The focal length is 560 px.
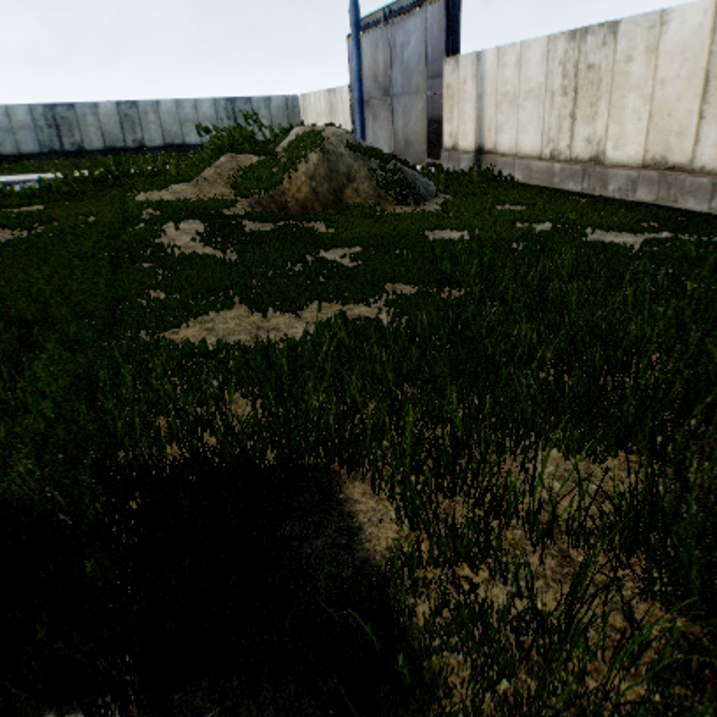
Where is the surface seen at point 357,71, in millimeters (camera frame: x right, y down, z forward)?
(8, -8644, 16838)

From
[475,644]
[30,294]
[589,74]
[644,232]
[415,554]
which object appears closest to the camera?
[475,644]

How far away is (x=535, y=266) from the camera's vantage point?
7.26 m

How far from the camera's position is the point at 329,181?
13195 mm

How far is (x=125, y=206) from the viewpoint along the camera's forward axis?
11.3 metres

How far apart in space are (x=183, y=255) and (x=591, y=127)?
1006 centimetres

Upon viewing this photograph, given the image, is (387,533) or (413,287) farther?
(413,287)

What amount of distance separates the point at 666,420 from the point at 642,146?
996 centimetres

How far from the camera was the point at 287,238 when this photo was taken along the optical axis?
32.4ft

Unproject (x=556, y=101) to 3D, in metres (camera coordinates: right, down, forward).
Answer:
(5.05, -6.54, 14.02)

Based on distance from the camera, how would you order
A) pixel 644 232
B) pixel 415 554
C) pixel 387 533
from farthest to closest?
1. pixel 644 232
2. pixel 387 533
3. pixel 415 554

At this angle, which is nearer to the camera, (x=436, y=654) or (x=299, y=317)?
(x=436, y=654)

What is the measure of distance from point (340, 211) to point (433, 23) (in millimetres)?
11288

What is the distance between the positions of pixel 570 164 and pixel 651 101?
2.73m

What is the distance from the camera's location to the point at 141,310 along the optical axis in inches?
262

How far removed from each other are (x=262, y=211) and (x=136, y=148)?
30494mm

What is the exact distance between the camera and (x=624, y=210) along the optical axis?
11.1m

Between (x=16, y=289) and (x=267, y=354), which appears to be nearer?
(x=267, y=354)

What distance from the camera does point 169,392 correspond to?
14.7 feet

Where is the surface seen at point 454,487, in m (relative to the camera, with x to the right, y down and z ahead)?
(0.58, 0.78, 3.38)

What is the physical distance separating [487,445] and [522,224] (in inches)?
334

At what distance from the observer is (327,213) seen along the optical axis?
12.4 metres

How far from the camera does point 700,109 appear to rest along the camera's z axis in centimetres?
1024
